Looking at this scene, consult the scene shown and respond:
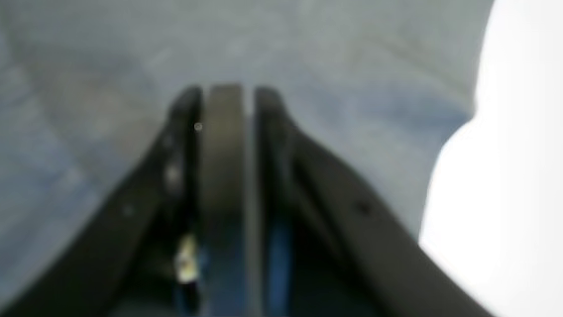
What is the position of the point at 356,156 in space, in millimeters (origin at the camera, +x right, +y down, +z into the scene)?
(23, -1, 173)

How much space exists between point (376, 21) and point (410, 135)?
0.130 feet

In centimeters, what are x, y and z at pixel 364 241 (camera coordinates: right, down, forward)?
(1.1, 1.1, 7.5)

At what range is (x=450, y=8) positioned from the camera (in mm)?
178

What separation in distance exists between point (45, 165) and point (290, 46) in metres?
0.07

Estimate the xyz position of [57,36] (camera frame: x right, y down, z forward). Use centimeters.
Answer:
(-5.3, -2.9, 12.6)

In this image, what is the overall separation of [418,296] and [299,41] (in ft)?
0.34

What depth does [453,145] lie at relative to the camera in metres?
0.19

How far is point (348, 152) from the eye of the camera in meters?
0.17

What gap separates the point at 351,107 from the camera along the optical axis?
0.17 metres

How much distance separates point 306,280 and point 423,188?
0.369ft

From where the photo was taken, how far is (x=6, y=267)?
0.434ft

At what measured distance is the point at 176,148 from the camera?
0.308 feet

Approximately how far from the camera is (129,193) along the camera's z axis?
0.284 feet

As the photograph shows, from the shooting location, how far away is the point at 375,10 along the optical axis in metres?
0.17

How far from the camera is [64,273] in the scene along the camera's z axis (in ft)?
0.22

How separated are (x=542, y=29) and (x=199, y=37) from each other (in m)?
0.13
